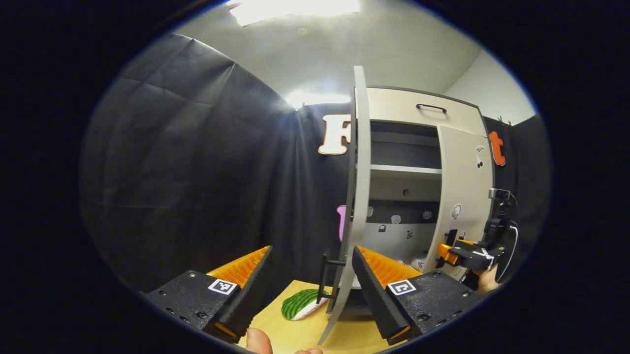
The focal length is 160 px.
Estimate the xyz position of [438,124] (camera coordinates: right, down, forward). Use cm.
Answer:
(38.7, -19.3, 35.0)

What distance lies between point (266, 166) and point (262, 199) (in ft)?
0.59

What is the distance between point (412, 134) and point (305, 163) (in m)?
0.60

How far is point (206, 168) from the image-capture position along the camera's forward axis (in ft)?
1.40

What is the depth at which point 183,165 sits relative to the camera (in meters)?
0.35

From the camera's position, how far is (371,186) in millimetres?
636

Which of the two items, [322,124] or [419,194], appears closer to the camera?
[419,194]

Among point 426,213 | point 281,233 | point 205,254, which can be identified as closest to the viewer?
point 205,254

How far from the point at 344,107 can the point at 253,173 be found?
0.70 m

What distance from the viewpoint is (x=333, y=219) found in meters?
0.85

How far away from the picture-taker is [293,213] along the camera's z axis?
0.91 metres

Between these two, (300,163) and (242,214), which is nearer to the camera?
(242,214)

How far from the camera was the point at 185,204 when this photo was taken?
35.0 cm

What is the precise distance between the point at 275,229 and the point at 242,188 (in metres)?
0.34

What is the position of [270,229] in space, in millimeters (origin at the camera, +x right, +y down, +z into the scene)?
(-233, 303, 765)

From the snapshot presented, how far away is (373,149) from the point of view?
65.8 centimetres

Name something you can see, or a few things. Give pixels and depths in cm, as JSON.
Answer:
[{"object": "cabinet", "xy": [408, 147], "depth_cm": 61.1}]

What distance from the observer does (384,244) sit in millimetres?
603
